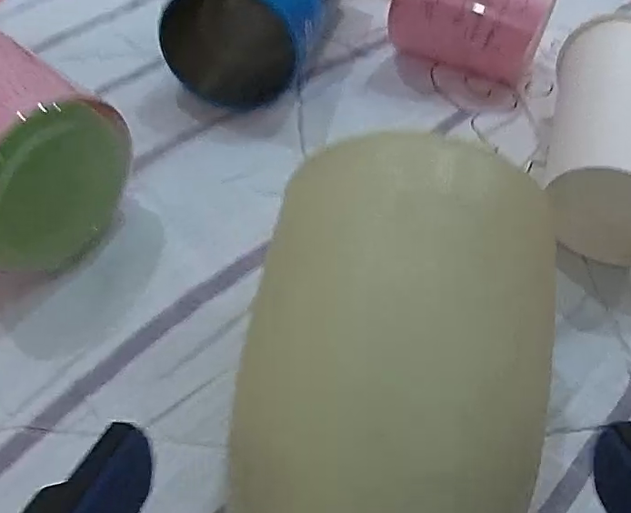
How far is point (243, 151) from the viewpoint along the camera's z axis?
0.23 m

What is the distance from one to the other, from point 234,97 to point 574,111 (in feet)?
0.47

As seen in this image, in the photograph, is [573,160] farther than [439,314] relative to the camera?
Yes

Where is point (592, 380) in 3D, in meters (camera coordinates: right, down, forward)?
(0.091, 0.041, 0.167)

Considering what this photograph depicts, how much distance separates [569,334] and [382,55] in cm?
17.0

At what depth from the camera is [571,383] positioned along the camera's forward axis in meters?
0.17

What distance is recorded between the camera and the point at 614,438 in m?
0.10

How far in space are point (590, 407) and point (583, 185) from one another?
0.07 m

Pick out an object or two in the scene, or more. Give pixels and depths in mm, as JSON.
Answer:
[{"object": "blue cup", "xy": [245, 35], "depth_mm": 221}, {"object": "pink jar", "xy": [5, 140], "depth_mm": 144}, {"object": "green cup", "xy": [391, 372], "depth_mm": 99}, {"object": "round striped cushion", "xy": [200, 254], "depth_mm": 194}, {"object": "pink cup", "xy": [473, 13], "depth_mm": 230}]

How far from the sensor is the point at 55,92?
15.7cm

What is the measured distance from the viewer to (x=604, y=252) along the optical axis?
0.19 meters

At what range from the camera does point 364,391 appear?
3.87 inches

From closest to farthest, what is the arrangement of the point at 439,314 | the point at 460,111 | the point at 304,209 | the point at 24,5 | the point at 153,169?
the point at 439,314, the point at 304,209, the point at 153,169, the point at 460,111, the point at 24,5

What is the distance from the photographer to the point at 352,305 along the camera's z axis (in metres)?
0.11

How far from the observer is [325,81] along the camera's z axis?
257 mm

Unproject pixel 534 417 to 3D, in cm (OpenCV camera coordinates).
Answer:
(4.5, 3.3, 10.7)

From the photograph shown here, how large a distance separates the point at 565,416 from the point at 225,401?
106 millimetres

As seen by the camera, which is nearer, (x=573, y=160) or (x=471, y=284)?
(x=471, y=284)
